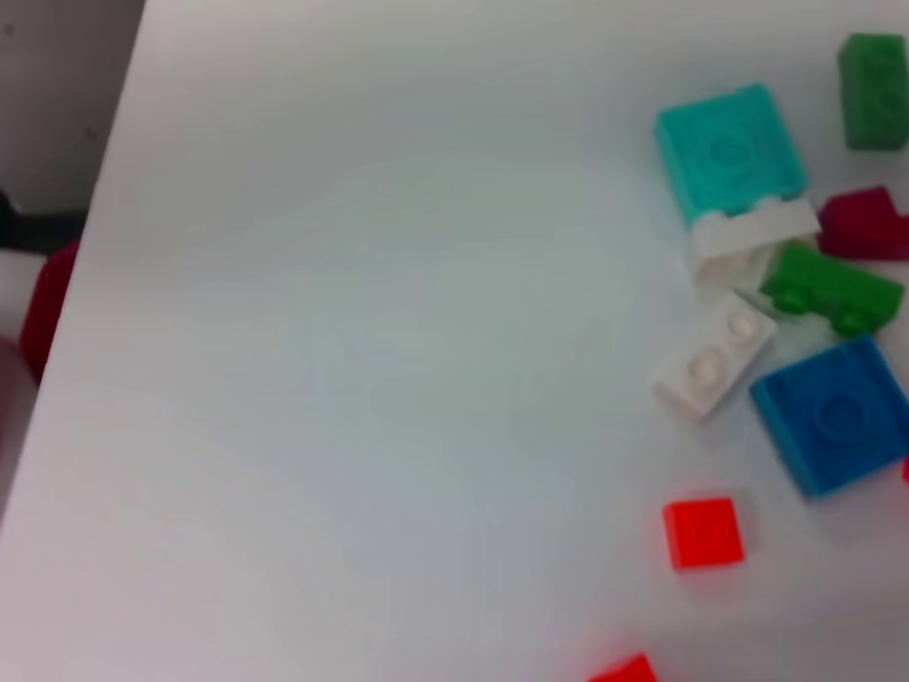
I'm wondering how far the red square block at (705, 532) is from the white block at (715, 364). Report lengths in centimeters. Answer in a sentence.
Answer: The white block at (715, 364) and the red square block at (705, 532) are 4.2 centimeters apart.
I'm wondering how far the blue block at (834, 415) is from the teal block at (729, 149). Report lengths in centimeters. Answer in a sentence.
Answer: The teal block at (729, 149) and the blue block at (834, 415) are 7.7 centimeters apart.
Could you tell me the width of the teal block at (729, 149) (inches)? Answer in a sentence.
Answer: Measured across, the teal block at (729, 149) comes to 1.3 inches.
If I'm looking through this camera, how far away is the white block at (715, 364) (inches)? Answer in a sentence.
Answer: Along the camera's viewing axis, the white block at (715, 364) is 8.7 inches out.
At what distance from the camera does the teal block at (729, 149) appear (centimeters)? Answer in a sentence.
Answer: The distance between the lens and the teal block at (729, 149) is 23.9 centimeters.
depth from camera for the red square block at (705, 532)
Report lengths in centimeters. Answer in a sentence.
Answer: The estimated depth of the red square block at (705, 532) from the camera is 21.2 centimeters.
